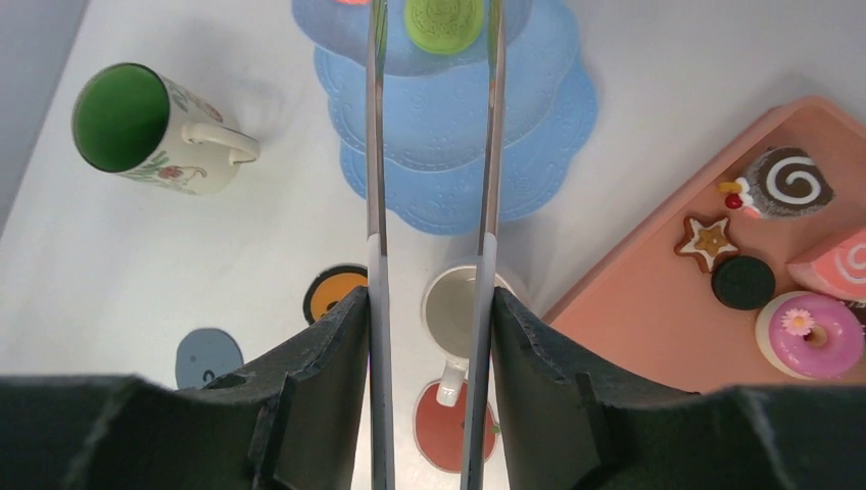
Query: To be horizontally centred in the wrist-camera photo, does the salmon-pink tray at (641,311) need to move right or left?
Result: left
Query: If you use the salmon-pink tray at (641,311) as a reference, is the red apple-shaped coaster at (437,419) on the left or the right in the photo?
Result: left
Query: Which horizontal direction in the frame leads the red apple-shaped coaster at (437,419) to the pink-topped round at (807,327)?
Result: right
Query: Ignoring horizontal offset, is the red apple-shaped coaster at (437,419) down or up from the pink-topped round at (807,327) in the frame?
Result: down
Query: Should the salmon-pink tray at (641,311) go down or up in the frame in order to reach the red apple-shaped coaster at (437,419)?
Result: down
